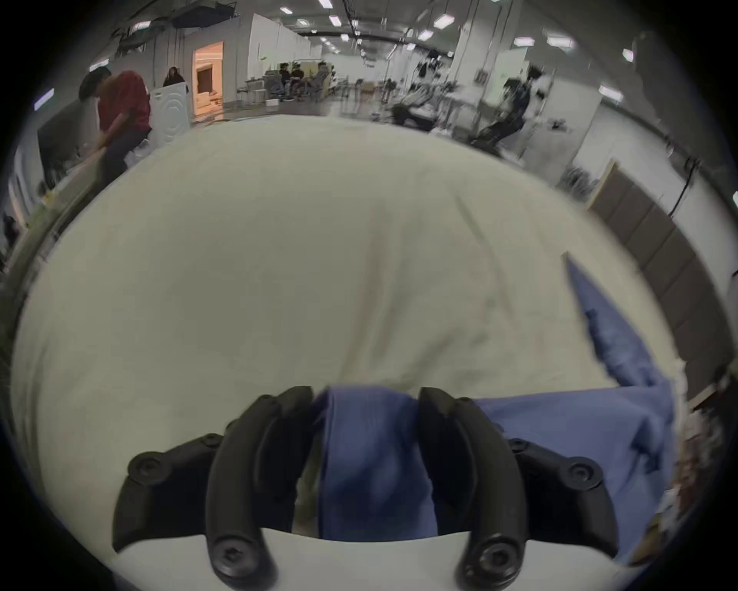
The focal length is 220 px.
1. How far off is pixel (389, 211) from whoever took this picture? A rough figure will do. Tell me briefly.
Pixel (389, 211) is at a depth of 8 in.
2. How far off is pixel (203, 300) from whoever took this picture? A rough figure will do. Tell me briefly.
Pixel (203, 300) is at a depth of 5 in.
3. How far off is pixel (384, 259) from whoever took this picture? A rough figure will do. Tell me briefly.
Pixel (384, 259) is at a depth of 6 in.
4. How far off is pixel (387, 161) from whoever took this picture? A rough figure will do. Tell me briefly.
Pixel (387, 161) is at a depth of 12 in.
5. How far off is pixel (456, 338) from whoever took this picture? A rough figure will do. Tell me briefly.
Pixel (456, 338) is at a depth of 5 in.
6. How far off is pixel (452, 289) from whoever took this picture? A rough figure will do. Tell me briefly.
Pixel (452, 289) is at a depth of 6 in.
